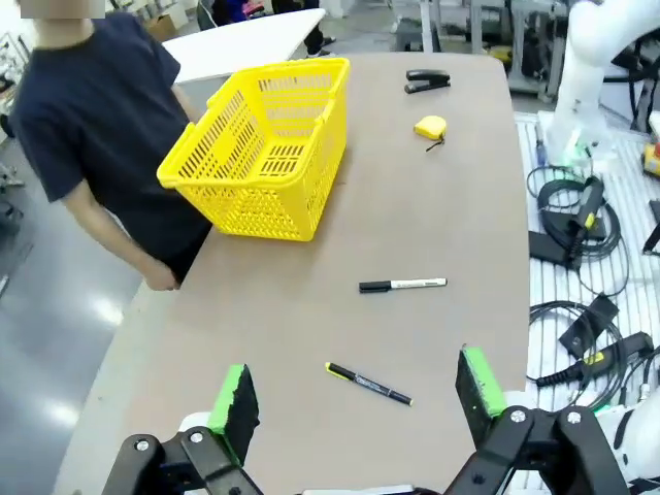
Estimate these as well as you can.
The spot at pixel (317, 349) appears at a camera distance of 540mm.
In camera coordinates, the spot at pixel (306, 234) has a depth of 627mm.
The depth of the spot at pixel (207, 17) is 3045mm.
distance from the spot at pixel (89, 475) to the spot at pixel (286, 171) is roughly 1649mm
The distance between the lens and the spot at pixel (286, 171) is 776mm.
